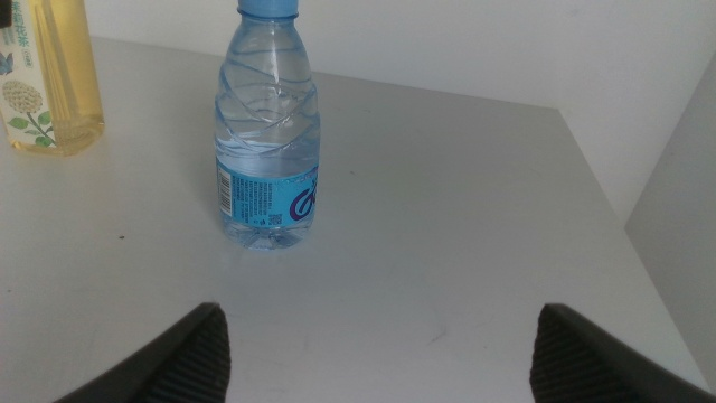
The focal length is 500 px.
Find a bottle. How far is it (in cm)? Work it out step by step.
Pixel: (266, 134)
Edge pixels: (216, 124), (319, 124)
Size in the image = 319 - 216 = 103 px
True size: about 6.3 cm
Distance from the camera = focal length * true size / size in the image = 500 * 6.3 / 103 = 30.6 cm
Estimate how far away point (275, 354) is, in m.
0.28
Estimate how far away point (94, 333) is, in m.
0.27
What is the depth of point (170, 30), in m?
0.61
